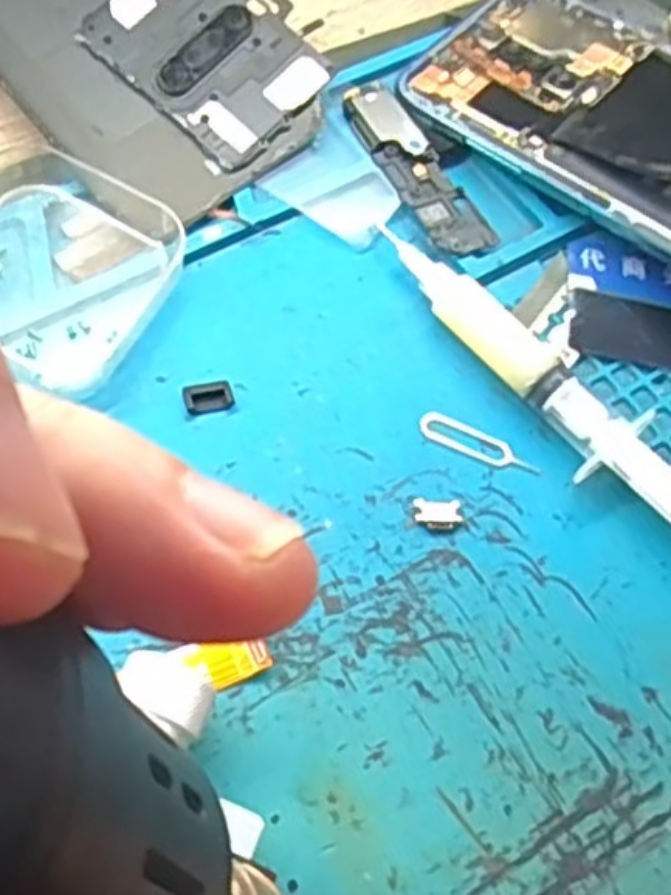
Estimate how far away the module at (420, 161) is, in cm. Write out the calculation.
Endpoints: (356, 87), (475, 256)
Real span ~ 6.2 cm
Apparent span = sqrt((475 - 356)**2 + (256 - 87)**2) = 207 px
Focal length ~ 970 px
Distance = focal length * real span / apparent span = 970 * 6.2 / 207 = 29.1 cm
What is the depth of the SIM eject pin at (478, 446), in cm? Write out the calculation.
Endpoints: (419, 419), (538, 470)
Real span ~ 3.5 cm
Apparent span = sqrt((538 - 419)**2 + (470 - 419)**2) = 129 px
Distance = focal length * real span / apparent span = 970 * 3.5 / 129 = 26.3 cm
